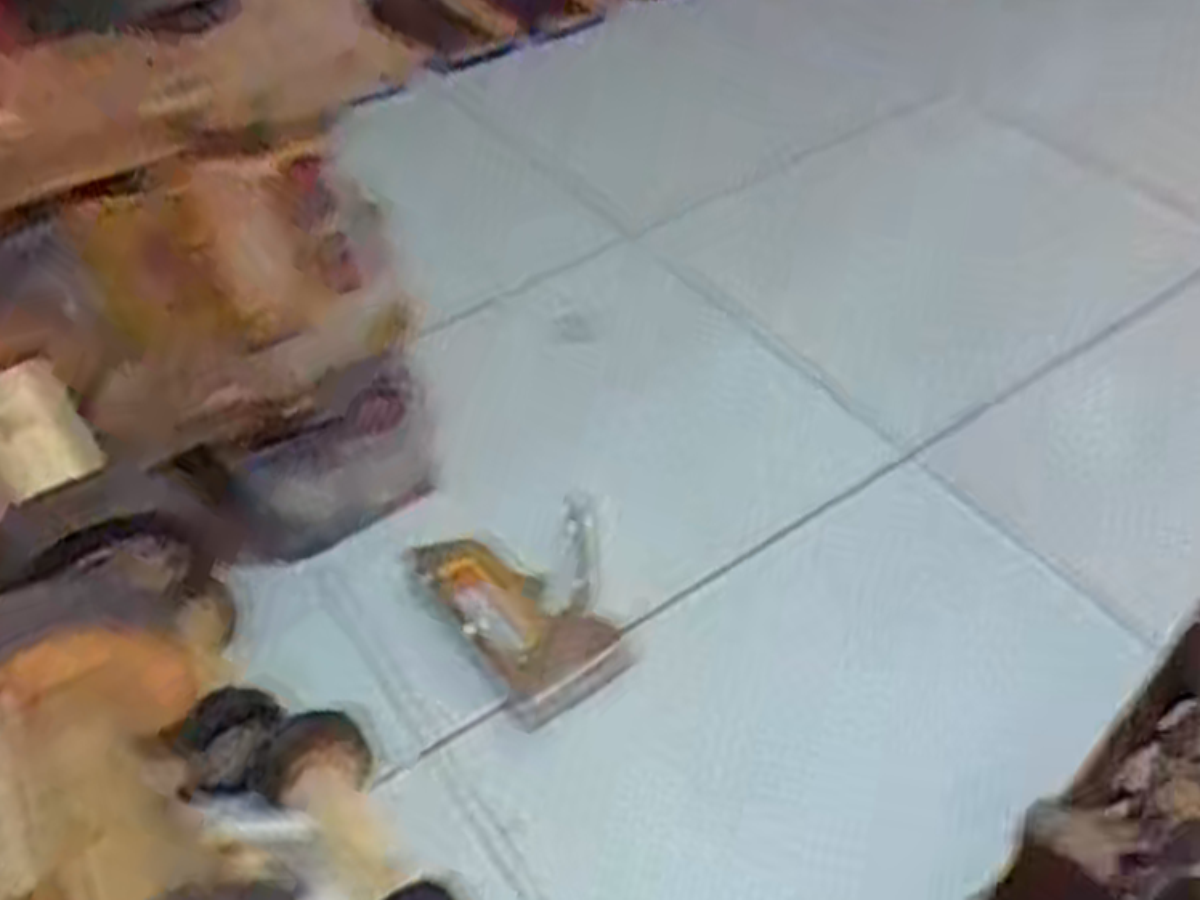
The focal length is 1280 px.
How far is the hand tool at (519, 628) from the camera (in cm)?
85.5
